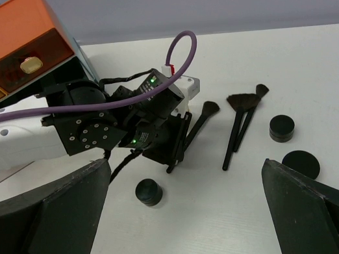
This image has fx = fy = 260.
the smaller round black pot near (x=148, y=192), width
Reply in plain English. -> Something like 5.3 cm.
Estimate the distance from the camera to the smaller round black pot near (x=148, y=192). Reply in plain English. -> Somewhere near 47.4 cm.
